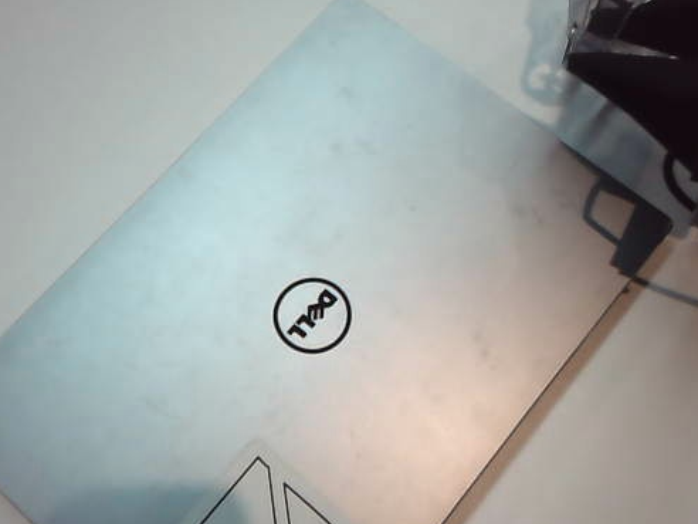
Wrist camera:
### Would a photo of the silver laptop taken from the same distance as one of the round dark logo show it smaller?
No.

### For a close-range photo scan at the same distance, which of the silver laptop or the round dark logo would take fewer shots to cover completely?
The round dark logo.

